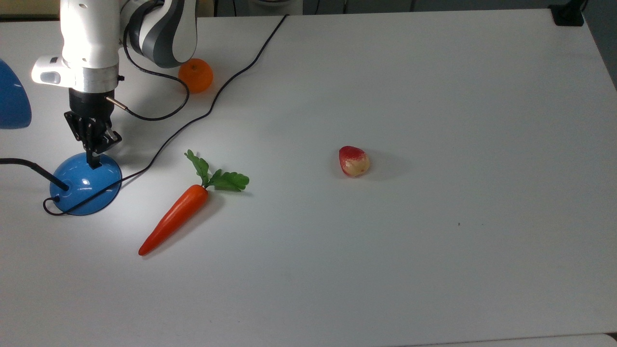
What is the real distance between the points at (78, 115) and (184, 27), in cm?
24.8
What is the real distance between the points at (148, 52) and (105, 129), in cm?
17.0
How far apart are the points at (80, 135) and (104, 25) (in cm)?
24.5
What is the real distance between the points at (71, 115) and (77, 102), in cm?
9.4
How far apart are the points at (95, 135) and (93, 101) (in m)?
0.085
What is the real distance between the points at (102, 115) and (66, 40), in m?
0.142
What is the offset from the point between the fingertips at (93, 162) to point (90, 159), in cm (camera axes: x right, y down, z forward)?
0.4, -0.5, -1.9
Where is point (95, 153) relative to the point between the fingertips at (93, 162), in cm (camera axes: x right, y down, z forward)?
1.8, -1.6, -2.9
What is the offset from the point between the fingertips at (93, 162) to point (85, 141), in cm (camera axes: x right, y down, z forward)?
0.4, -3.9, -4.0
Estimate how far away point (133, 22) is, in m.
0.720
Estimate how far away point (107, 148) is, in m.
0.807
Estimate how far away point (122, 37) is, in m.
0.744
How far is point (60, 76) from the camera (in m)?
0.708
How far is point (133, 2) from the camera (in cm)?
72.8
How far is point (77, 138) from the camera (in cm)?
83.6
